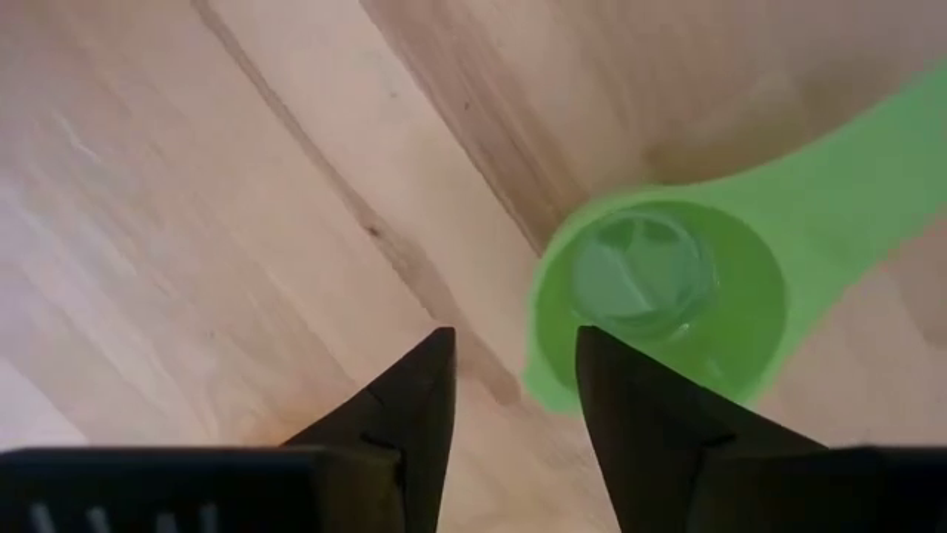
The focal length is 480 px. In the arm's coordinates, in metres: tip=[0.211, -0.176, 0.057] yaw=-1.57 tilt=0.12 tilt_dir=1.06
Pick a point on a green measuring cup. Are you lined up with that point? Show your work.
Green measuring cup: at (668, 289)
Spot straight below the gripper: (526, 273)
Error right in the image ≈ 0.047 m
Error up in the image ≈ -0.002 m
Image right, in the arm's axes = (cos(yaw), sin(yaw)) = (cos(-1.57), sin(-1.57)) = (0.001, -1.000)
Image up, in the arm's axes = (-sin(yaw), cos(yaw)) = (1.000, 0.001)
Move = error right × image right + error up × image up = 0.047 × (0.001, -1.000) + (-0.002) × (1.000, 0.001) = (-0.002, -0.047) m
Goal = tip + move = (0.211, -0.176) + (-0.002, -0.047) = (0.209, -0.223) m
Distance to move = √((-0.002)² + (-0.047)²) = 0.047 m
Lined up (within 0.02 m)? 0.047 ≥ 0.02, so no
